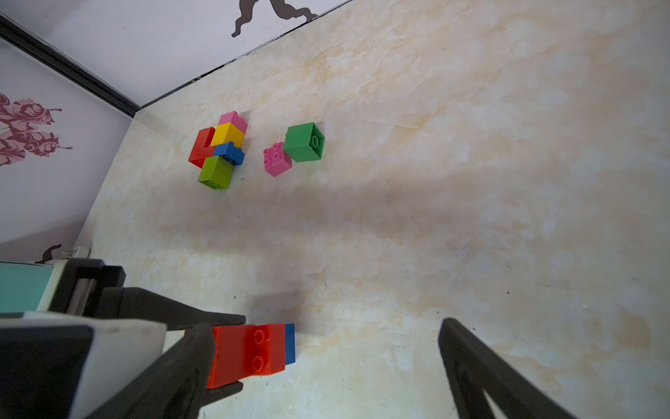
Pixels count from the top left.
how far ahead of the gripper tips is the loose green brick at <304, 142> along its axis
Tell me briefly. About 22.0 cm, forward only.
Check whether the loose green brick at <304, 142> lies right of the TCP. no
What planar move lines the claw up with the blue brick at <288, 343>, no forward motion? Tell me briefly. About 3.6 cm to the left and 11.5 cm down.
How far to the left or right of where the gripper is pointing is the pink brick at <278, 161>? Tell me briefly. About 6.6 cm to the left, I think.
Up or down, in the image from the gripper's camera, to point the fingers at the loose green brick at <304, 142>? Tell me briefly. Needs to go up.
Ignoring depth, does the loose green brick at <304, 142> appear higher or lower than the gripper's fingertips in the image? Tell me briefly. In the image, the loose green brick at <304, 142> appears higher than the gripper's fingertips.
